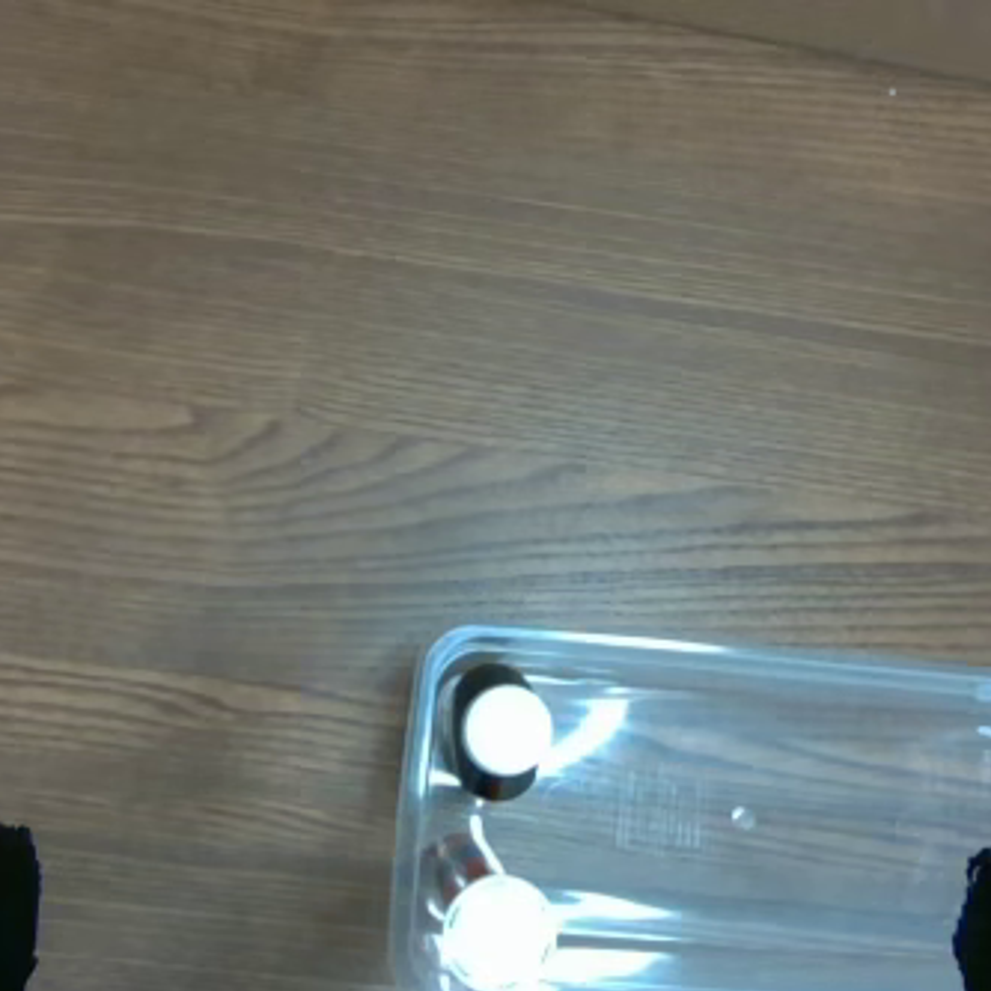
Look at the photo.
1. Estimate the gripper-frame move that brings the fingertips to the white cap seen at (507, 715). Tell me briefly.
Move 0.4 cm right, 12.4 cm down and 19.5 cm forward.
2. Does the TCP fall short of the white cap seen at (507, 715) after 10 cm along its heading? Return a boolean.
True
